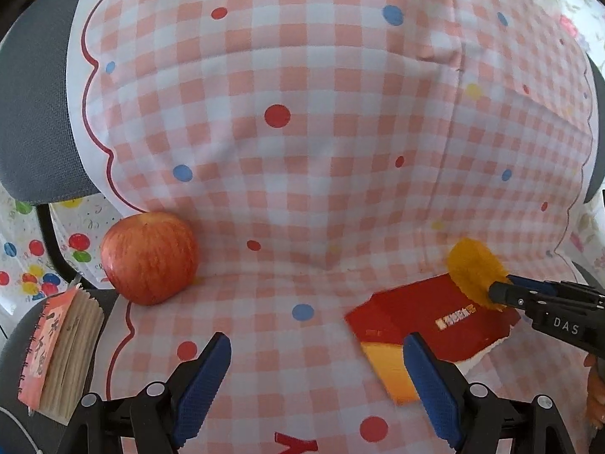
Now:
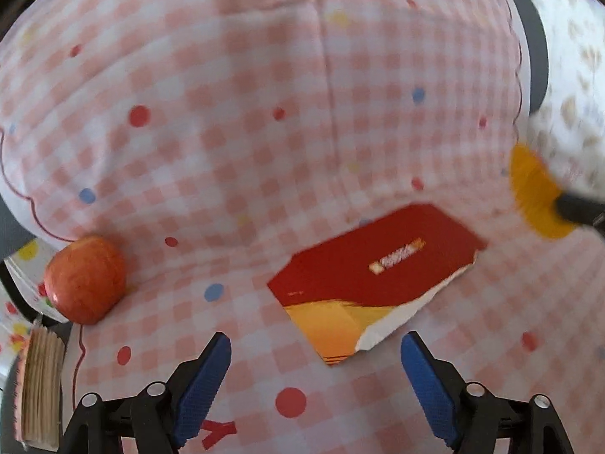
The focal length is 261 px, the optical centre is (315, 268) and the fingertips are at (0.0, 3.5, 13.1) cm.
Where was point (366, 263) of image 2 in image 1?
[434, 317]
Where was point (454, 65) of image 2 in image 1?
[539, 152]
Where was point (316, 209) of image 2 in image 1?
[396, 253]
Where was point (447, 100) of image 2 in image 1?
[525, 183]
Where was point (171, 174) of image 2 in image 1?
[287, 185]
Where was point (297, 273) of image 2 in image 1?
[376, 312]
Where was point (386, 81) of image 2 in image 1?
[487, 157]
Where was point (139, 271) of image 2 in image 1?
[208, 264]
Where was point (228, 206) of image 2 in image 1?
[329, 231]
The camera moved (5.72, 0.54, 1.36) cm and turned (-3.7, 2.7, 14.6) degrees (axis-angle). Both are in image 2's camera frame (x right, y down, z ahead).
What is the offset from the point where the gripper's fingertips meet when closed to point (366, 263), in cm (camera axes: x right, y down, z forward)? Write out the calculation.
In image 1: (434, 317)
Lens distortion: too large to triangulate
Estimated depth ≈ 16.1 cm
Right of the camera = (x - centre x) × depth / focal length = (366 - 315) × 16.1 / 261 = 3.1 cm
Down from the camera = (y - centre y) × depth / focal length = (263 - 268) × 16.1 / 261 = -0.3 cm
From the fingertips = (right, down, depth) - fingertips = (3.1, -0.3, 16.1) - (0.0, 3.5, 13.1) = (3.1, -3.8, 3.0) cm
Would the fingertips close on that exact spot? no
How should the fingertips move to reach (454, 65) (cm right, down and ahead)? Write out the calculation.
In image 1: (539, 152)
Lens distortion: too large to triangulate
Estimated depth ≈ 16.5 cm
Right of the camera ≈ 13.3 cm
Down from the camera ≈ -19.6 cm
From the fingertips = (right, down, depth) - fingertips = (13.3, -19.6, 16.5) - (0.0, 3.5, 13.1) = (13.3, -23.1, 3.4) cm
Would the fingertips close on that exact spot? no
